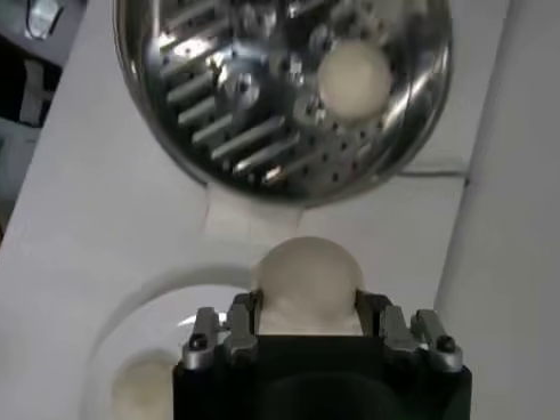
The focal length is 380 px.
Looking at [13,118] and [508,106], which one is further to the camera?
[13,118]

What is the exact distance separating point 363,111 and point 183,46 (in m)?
0.187

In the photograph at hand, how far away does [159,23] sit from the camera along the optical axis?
0.365 metres

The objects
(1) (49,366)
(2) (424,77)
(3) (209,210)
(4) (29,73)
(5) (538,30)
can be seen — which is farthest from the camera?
(4) (29,73)

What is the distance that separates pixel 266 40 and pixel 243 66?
0.037m

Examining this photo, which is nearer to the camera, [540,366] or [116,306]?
[540,366]

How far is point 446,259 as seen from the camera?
0.558 metres

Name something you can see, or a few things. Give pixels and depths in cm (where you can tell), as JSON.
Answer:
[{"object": "steamer", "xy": [208, 126], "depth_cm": 37.1}, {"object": "held baozi", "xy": [307, 280]}]

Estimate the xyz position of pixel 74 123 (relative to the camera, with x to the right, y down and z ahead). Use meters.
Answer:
(-0.265, -0.111, 0.495)

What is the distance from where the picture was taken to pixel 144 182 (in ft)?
1.648

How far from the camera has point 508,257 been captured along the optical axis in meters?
0.476

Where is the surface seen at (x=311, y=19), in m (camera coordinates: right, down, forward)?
(0.034, -0.199, 0.396)

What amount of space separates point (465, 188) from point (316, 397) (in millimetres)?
533

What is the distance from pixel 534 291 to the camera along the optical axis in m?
0.420

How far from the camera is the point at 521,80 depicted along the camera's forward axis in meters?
0.572

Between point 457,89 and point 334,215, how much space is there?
11.93 inches

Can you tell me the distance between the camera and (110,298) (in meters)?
0.487

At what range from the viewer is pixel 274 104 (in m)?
0.384
